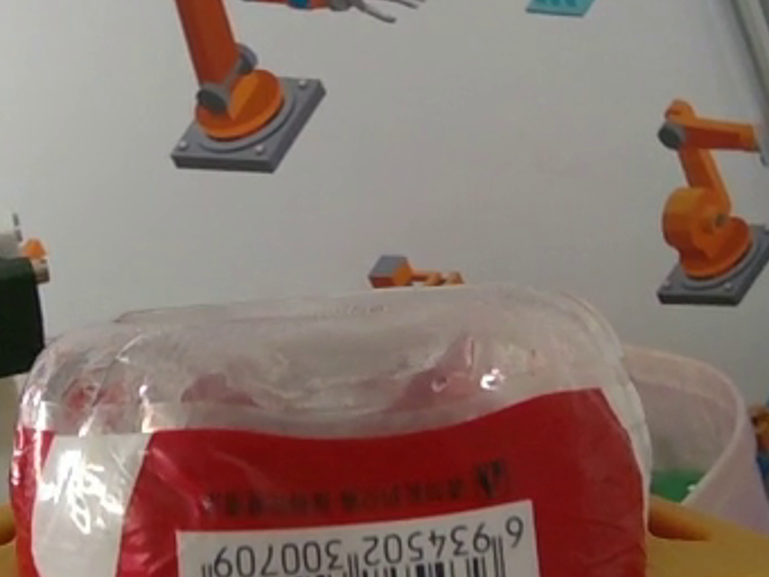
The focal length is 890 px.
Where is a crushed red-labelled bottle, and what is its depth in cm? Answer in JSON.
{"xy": [323, 524], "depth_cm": 6.1}
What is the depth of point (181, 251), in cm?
67.2
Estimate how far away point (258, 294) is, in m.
0.69
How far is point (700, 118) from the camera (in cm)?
72.9
